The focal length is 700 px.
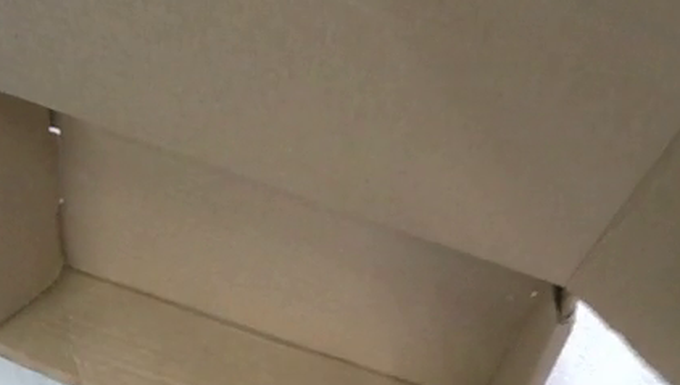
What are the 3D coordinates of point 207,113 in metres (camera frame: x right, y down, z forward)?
(-0.028, -0.016, 0.162)

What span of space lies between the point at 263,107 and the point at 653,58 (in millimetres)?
80

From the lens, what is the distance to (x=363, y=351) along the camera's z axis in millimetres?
260

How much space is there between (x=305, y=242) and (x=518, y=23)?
0.139m

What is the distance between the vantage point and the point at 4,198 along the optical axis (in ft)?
0.794

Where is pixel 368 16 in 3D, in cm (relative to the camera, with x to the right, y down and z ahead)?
(0.5, -2.9, 12.3)

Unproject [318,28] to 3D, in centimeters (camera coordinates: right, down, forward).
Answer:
(-0.3, -2.8, 13.0)

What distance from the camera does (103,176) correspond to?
0.253 meters

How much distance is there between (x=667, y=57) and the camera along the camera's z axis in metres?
0.102

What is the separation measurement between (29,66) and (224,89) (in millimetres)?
51

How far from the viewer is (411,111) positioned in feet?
0.443

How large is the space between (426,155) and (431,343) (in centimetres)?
11.9

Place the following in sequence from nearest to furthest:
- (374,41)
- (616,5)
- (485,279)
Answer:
(616,5)
(374,41)
(485,279)

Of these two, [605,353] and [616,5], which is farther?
[605,353]

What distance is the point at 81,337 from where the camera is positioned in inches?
10.71

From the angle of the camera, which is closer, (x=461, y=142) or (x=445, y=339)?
(x=461, y=142)

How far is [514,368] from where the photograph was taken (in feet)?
0.704

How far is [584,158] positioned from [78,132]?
0.177 metres

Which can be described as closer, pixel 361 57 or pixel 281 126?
pixel 361 57

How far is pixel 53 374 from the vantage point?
0.863 feet

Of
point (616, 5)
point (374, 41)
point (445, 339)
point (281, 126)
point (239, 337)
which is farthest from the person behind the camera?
point (239, 337)

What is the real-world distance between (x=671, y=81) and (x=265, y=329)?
19.8cm

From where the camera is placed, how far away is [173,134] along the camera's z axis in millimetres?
173
